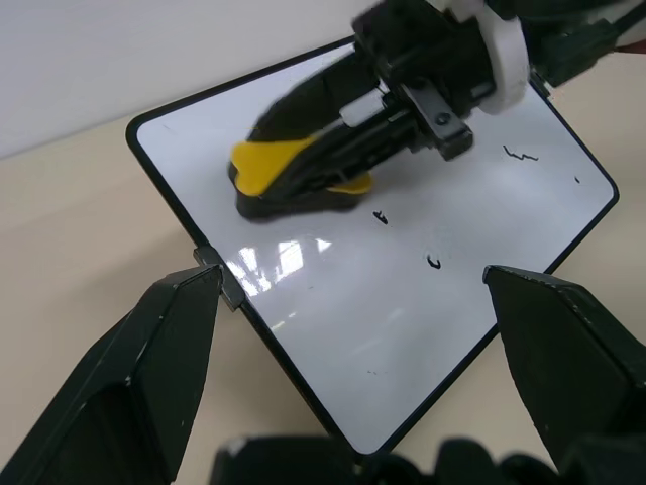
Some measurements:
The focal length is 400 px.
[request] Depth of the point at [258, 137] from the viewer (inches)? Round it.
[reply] around 7 inches
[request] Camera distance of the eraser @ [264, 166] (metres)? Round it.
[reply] around 0.18 metres
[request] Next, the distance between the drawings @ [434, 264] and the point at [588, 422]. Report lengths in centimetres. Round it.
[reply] around 15 centimetres
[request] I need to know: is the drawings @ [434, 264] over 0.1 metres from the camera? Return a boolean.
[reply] true
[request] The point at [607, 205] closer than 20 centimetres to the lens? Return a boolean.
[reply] false
